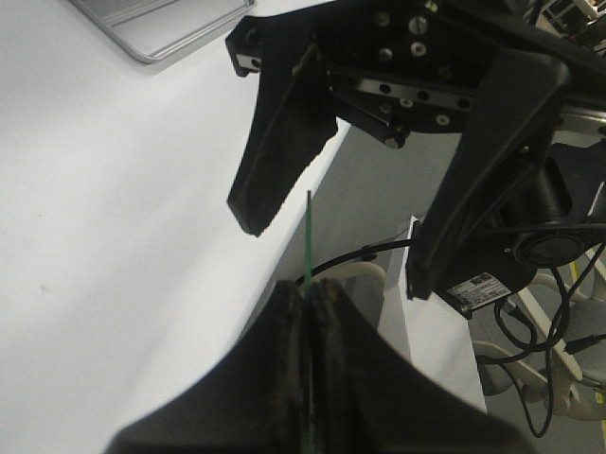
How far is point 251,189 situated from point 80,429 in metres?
0.170

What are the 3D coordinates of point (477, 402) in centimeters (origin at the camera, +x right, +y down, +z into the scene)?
(17.5, 19.8, 47.2)

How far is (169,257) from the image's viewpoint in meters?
0.313

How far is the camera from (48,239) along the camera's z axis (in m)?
0.270

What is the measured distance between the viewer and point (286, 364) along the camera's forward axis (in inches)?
3.14

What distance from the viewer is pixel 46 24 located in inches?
13.85

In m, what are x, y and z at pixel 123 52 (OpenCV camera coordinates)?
(-0.149, -0.127, 0.387)

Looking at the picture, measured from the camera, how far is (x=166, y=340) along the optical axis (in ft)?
0.928

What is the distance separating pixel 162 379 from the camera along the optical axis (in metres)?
0.270

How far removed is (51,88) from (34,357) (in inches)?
7.31

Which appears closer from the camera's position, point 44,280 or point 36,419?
point 36,419

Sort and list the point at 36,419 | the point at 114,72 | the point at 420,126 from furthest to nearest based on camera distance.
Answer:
the point at 114,72, the point at 36,419, the point at 420,126

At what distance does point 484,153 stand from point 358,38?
0.233 feet

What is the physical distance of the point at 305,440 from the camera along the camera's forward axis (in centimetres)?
7.5

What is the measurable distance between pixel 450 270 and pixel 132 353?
0.316 m

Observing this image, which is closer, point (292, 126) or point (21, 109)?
point (292, 126)

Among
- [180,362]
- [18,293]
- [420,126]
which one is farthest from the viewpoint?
[180,362]

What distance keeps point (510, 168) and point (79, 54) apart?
1.078 feet

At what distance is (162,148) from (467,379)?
371 mm

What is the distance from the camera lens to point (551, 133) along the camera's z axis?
0.507ft

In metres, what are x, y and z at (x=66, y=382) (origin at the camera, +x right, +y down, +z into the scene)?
(-0.121, 0.090, 0.239)

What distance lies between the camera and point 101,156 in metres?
0.322

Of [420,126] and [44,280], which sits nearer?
[420,126]
